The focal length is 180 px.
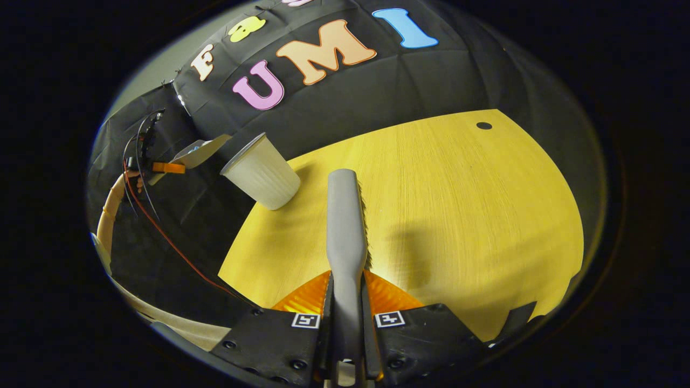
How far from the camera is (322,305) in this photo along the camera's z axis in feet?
0.281

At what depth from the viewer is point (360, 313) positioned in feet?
0.289

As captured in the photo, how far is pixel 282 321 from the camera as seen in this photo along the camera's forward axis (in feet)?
0.200

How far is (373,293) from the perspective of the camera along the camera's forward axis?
0.098 m

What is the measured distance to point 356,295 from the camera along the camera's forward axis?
100 mm

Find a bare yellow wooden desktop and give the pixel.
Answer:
[459, 215]

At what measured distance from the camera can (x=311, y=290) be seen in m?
0.102
